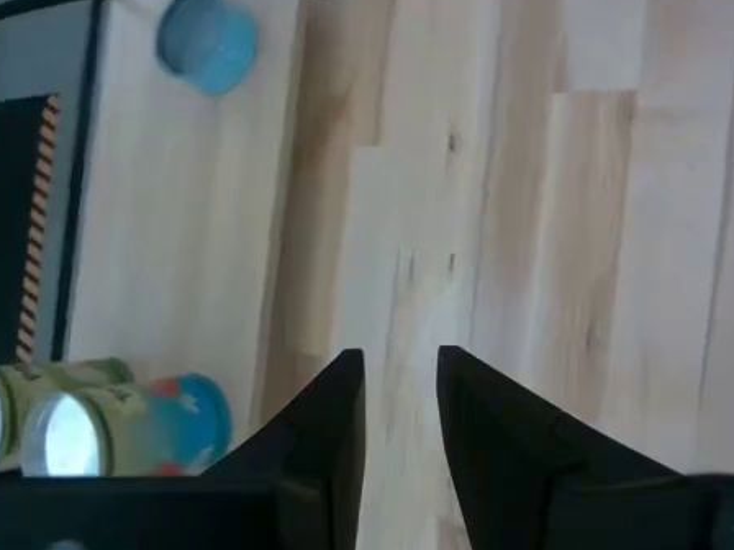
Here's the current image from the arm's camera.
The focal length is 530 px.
Input: Range to the spot at pixel (76, 110), in centimeters?
Output: approximately 151.3 cm
Input: I want to know how far the spot at pixel (207, 370) is from the spot at pixel (176, 243). (Unit: centimeters)
Output: approximately 9.6 cm
Input: Estimate the distance that separates the spot at pixel (597, 58) and the spot at pixel (144, 252). (Unit: centimeters)
Output: approximately 33.1 cm
Input: Checking: how far is the spot at pixel (144, 252) from my camera right now, in centimeters?
Output: approximately 39.7 cm
Input: How far back is the spot at pixel (207, 370) relative to the spot at pixel (597, 58), as seen by the camera, in centimeters?
Output: approximately 5.6 cm
Input: From the spot at pixel (724, 333), how far is the spot at pixel (76, 110), in centimeters?
Output: approximately 169.2 cm
Input: Camera-wise, the spot at pixel (434, 531) or the spot at pixel (176, 243), which is closer?
Output: the spot at pixel (434, 531)
